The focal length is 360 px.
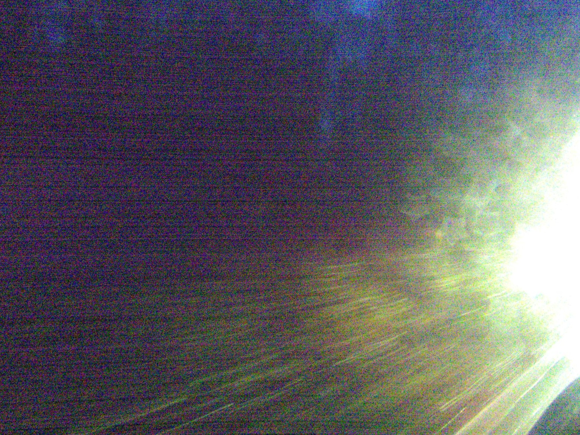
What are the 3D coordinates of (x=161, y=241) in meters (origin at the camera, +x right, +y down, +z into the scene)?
(-1.35, 0.24, 3.78)

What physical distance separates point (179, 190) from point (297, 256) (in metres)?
2.35

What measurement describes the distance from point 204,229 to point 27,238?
5.64 feet

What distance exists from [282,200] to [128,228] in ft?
9.61

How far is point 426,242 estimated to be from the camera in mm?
6431

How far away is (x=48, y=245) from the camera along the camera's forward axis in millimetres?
3190

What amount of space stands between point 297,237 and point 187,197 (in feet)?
6.01

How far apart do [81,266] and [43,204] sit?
1280 millimetres

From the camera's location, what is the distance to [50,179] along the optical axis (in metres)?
4.84

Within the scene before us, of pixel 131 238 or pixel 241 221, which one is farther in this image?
pixel 241 221

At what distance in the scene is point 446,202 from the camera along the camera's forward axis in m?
12.1

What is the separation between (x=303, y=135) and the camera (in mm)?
8092

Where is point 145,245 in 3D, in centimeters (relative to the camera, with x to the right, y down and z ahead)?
(-147, 27, 364)

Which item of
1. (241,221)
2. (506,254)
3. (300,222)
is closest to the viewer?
(241,221)

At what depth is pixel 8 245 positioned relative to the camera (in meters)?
3.04

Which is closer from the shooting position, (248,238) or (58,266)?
(58,266)

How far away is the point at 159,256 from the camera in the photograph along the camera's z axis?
3.56 metres

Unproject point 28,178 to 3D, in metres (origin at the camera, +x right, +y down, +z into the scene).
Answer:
(-3.45, -0.49, 4.68)

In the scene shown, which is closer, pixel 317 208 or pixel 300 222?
pixel 300 222

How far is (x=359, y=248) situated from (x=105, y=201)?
345cm

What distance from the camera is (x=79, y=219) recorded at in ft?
12.0

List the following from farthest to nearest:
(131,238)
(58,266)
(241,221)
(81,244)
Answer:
1. (241,221)
2. (131,238)
3. (81,244)
4. (58,266)

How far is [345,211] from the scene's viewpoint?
6.64m
